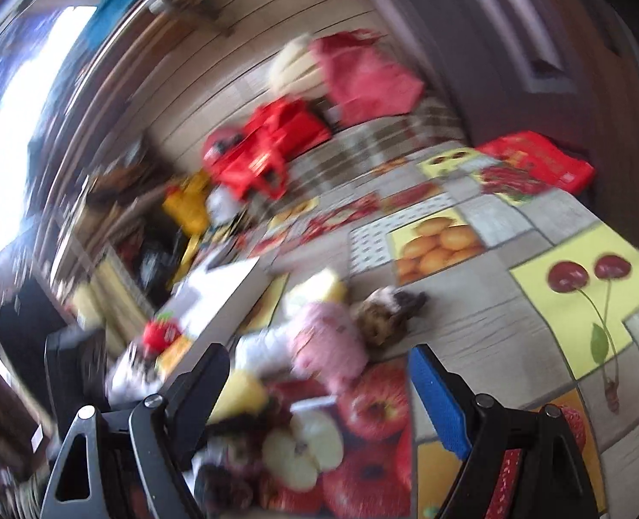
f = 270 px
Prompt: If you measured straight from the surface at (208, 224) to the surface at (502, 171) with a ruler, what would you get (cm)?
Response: 108.3 centimetres

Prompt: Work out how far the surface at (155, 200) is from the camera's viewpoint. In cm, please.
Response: 109.5 centimetres

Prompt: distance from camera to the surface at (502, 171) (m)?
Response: 0.316 metres

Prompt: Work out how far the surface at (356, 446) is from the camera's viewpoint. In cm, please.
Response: 13.5 centimetres

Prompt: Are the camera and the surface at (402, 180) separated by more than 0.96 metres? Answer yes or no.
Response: No

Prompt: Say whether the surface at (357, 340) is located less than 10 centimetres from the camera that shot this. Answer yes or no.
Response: No

